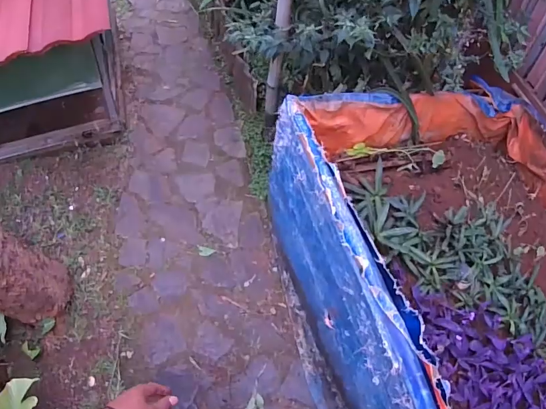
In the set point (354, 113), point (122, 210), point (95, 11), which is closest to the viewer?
point (95, 11)

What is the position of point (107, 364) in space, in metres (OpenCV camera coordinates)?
(-0.668, 0.657, 1.486)

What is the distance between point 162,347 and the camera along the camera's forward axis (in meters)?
1.551

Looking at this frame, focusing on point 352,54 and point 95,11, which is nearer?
point 95,11

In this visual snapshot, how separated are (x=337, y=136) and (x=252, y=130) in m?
0.644

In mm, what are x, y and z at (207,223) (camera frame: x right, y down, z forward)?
(-300, 88, 1889)

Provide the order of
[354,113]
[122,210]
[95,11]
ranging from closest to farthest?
[95,11] < [354,113] < [122,210]

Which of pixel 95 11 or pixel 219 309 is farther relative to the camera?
pixel 219 309

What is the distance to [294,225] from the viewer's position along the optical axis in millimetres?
1631

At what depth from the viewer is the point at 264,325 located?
5.427 feet

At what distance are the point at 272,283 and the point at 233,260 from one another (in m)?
0.201

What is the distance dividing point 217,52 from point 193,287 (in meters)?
1.745

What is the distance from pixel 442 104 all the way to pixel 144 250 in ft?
4.889

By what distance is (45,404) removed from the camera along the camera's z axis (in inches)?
52.74

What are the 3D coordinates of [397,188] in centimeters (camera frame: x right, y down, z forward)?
(52.7, -6.3, 169.5)

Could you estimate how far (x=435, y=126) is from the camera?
1812mm

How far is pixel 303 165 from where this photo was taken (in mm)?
1438

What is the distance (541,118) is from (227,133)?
5.597 ft

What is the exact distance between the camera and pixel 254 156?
214.4 centimetres

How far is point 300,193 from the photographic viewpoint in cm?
151.2

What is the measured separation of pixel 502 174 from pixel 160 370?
6.208 feet

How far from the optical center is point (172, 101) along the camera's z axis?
239.6 centimetres
